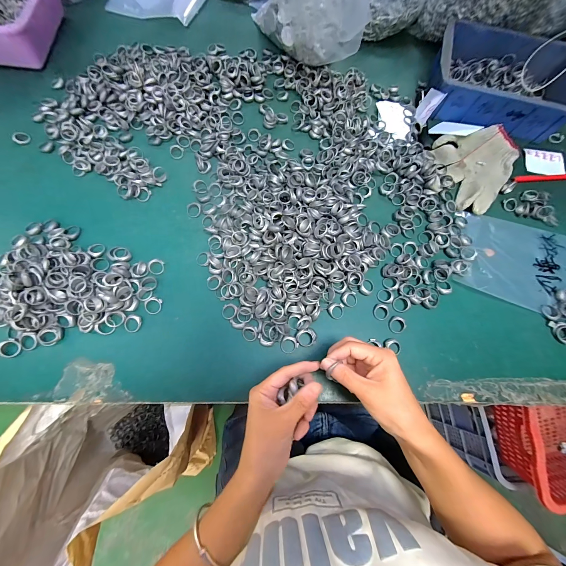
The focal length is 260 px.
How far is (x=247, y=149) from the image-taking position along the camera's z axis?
0.445m

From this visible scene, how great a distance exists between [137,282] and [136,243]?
64mm

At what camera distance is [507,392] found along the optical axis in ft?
1.146

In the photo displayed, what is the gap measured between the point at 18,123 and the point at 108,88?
0.166 m

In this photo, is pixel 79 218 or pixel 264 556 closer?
pixel 264 556

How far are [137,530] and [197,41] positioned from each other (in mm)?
1474

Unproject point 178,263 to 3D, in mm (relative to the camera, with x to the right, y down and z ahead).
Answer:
(-157, -30, 385)

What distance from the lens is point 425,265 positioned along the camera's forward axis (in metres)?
0.400

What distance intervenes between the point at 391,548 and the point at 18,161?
2.307 ft

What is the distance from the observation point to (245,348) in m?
0.348

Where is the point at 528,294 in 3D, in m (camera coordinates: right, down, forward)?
(0.376, 0.018, 0.394)

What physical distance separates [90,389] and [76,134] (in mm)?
414

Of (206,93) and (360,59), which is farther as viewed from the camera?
(360,59)

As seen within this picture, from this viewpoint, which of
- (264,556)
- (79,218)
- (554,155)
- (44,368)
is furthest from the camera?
(554,155)

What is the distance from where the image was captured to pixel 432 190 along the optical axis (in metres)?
0.440

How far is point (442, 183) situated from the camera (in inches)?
17.60

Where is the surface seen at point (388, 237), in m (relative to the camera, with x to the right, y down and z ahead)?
(0.168, -0.072, 0.406)

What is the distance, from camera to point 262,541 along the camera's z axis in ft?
0.726

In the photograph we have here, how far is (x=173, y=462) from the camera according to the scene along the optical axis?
1.120 feet

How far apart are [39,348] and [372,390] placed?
1.379ft

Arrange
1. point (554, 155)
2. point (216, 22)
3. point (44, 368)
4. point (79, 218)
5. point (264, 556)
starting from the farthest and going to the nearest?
point (216, 22)
point (554, 155)
point (79, 218)
point (44, 368)
point (264, 556)

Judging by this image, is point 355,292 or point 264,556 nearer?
point 264,556

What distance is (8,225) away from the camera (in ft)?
1.273
